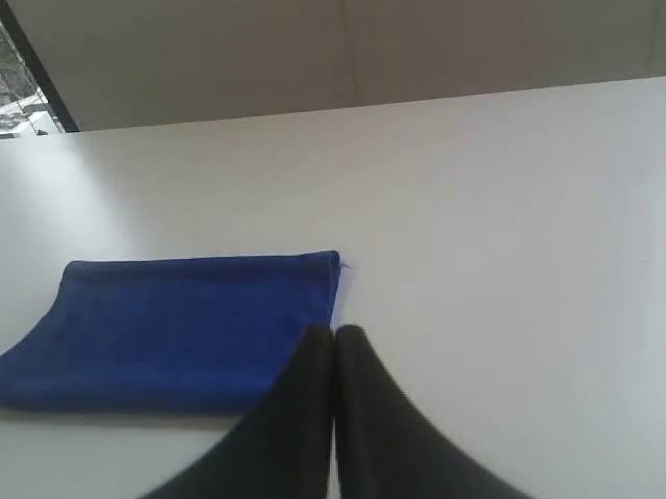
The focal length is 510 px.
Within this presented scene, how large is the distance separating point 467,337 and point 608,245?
152mm

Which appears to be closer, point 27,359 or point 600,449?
point 600,449

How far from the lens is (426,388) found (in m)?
0.367

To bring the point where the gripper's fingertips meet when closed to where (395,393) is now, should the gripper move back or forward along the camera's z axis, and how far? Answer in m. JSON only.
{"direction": "back", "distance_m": 0.035}

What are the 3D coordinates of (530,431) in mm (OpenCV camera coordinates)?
(125, 129, 326)

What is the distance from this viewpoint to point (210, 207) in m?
0.638

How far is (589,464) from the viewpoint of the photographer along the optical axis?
0.992ft

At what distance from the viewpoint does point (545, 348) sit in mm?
371

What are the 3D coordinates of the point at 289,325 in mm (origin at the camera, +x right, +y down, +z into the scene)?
(-35, 84, 434)

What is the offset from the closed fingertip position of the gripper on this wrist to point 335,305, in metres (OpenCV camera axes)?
(0.004, 0.038, 0.333)

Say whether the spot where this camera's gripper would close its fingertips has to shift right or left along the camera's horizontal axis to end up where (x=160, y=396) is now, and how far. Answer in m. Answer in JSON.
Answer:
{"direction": "left", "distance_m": 0.133}

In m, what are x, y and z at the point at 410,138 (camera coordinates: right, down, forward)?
(0.101, -0.113, 0.660)

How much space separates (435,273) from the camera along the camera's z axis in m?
0.456

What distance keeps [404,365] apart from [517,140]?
1.098 ft

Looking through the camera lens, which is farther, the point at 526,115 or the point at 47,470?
the point at 526,115

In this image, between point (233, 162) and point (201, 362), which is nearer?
point (201, 362)

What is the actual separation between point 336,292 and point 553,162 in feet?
0.904

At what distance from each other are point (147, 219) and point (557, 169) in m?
0.482

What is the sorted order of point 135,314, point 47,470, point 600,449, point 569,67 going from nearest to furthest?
point 600,449, point 47,470, point 135,314, point 569,67

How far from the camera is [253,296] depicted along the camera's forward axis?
47.3cm

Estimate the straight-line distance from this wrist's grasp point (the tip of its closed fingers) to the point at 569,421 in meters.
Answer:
0.270

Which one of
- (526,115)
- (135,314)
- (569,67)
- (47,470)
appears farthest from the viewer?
(569,67)

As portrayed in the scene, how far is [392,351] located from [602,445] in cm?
14.9

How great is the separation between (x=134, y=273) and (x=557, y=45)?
0.699 meters

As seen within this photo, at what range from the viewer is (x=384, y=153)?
646mm

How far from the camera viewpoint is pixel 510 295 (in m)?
0.417

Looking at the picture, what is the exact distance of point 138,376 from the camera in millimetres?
424
